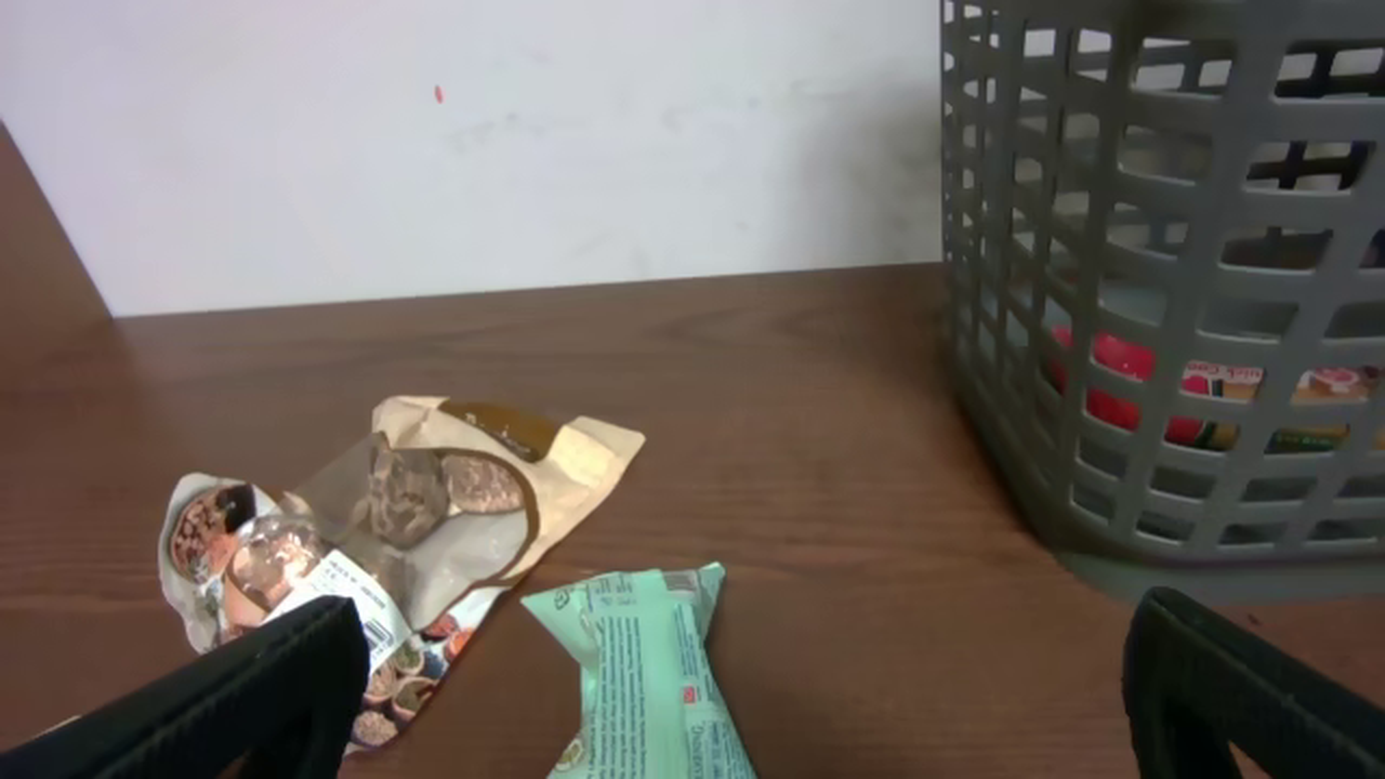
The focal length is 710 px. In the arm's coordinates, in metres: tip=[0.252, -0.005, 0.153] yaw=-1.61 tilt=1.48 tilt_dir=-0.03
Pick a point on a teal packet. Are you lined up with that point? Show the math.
Teal packet: pixel (628, 619)
Spot straight below the gripper: below the image
Error right in the image ≈ -0.032 m
Error up in the image ≈ 0.106 m
Image right, in the arm's axes = (cos(yaw), sin(yaw)) = (cos(-1.61), sin(-1.61)) = (-0.039, -0.999)
Image up, in the arm's axes = (-sin(yaw), cos(yaw)) = (0.999, -0.039)
Move = error right × image right + error up × image up = -0.032 × (-0.039, -0.999) + 0.106 × (0.999, -0.039) = (0.107, 0.028) m
Target = tip + move = (0.252, -0.005) + (0.107, 0.028) = (0.359, 0.023) m
Distance to move = √(0.107² + 0.028²) = 0.111 m
Lined up (within 0.02 m)? 0.111 ≥ 0.02, so no
